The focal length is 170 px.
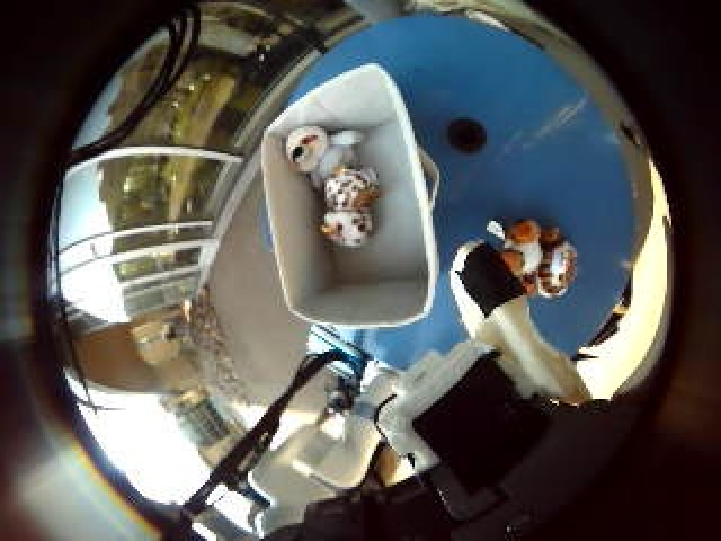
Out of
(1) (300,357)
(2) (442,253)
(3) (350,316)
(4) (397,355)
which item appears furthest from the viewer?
(1) (300,357)

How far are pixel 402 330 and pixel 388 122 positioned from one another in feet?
1.428

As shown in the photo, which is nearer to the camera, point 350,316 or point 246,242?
point 350,316

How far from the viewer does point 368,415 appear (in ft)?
1.021

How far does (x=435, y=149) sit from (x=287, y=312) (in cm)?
195.6

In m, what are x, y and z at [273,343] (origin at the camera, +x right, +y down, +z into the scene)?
(-1.201, 1.104, 2.129)

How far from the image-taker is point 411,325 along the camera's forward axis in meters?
0.352

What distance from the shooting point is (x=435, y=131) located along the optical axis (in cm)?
25.1

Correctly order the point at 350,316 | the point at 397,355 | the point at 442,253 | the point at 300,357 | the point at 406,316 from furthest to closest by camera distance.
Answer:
the point at 300,357 → the point at 397,355 → the point at 442,253 → the point at 350,316 → the point at 406,316

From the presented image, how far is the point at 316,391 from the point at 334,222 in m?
2.531

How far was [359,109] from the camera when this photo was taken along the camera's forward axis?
227 millimetres

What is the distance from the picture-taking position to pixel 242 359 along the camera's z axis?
3.062m

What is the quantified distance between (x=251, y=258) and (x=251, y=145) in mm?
1304

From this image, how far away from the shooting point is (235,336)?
9.460 ft

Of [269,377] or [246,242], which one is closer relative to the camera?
[246,242]

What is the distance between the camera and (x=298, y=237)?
0.994 ft

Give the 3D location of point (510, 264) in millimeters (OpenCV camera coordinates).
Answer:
(200, -1, 179)

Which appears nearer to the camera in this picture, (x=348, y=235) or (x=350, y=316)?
(x=350, y=316)

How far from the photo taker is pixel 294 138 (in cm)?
24.6

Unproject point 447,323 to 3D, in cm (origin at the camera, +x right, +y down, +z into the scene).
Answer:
(18.0, 11.8, 31.5)

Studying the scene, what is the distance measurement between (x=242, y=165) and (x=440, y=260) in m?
1.988

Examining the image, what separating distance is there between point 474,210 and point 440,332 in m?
0.248

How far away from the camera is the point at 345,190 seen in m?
0.273
